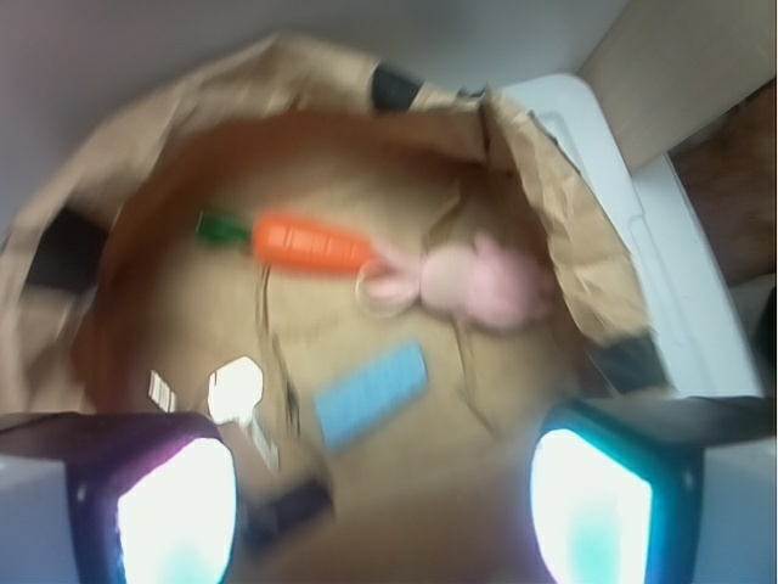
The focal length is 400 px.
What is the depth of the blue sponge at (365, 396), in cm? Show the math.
Actual size ~ 6.8 cm
Edge pixels: (320, 426), (423, 360)
Apparent size = sqrt((423 - 320)**2 + (426 - 360)**2) = 122 px
Distance = focal length * actual size / apparent size = 400 * 6.8 / 122 = 22.3 cm
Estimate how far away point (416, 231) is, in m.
0.24
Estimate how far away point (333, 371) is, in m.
0.23
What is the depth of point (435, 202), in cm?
23.8
